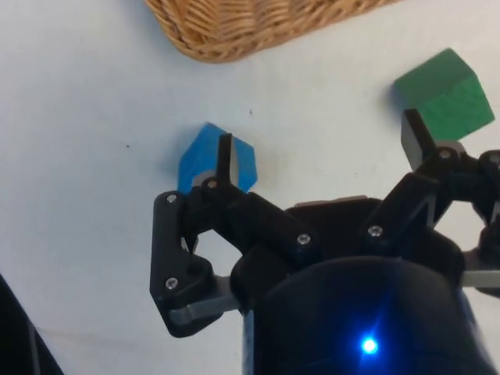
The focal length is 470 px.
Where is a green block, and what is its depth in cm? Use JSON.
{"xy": [445, 93], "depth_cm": 35.3}
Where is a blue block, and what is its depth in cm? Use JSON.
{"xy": [205, 150], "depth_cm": 38.2}
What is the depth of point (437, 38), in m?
0.374
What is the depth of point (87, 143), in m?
0.420
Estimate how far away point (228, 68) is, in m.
0.381
